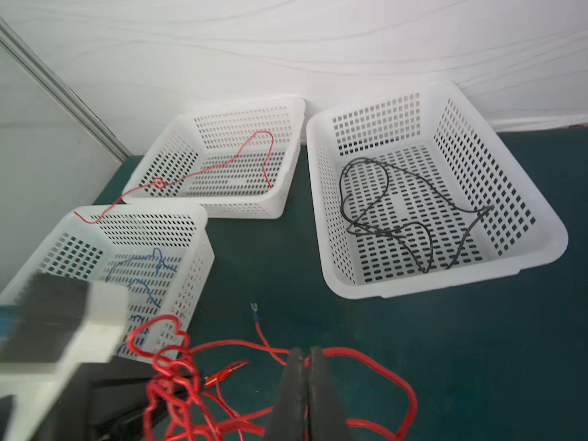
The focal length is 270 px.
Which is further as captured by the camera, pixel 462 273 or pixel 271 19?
pixel 271 19

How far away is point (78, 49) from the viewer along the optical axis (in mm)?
597

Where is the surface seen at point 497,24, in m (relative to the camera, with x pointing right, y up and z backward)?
(0.307, 0.276, -0.378)

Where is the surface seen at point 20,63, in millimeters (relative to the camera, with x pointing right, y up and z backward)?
(-627, 338, -635)

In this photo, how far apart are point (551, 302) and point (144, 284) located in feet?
2.116

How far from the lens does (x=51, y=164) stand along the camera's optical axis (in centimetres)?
70.1

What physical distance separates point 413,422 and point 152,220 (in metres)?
0.499

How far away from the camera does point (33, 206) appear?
0.674 m

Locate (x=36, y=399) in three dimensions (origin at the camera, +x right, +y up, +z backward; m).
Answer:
(-0.152, -0.099, -0.171)

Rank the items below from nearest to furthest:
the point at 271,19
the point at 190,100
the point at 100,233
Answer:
the point at 271,19 < the point at 100,233 < the point at 190,100

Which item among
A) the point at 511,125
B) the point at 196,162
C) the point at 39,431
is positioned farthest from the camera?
the point at 196,162

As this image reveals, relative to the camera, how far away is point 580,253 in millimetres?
340

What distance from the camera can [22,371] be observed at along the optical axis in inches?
5.42

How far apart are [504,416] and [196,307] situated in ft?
1.450

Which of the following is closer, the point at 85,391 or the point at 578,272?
the point at 85,391

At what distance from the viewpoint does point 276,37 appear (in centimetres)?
47.0

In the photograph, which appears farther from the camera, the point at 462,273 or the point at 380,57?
the point at 380,57

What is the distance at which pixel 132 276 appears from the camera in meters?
0.556

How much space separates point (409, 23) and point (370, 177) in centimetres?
24.0

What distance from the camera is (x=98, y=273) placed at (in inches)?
23.17

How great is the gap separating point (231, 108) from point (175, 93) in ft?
0.464

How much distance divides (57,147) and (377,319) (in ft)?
2.797

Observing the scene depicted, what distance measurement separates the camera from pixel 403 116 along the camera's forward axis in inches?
19.52
